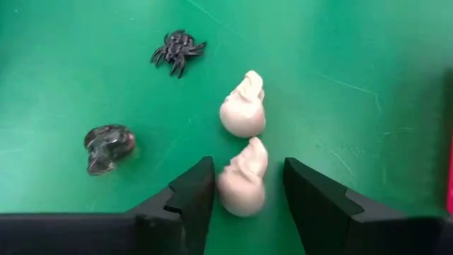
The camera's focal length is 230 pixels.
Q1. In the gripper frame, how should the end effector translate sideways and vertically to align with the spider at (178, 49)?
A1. left by 4.0 cm, up by 5.2 cm

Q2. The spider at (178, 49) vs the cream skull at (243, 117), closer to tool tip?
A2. cream skull

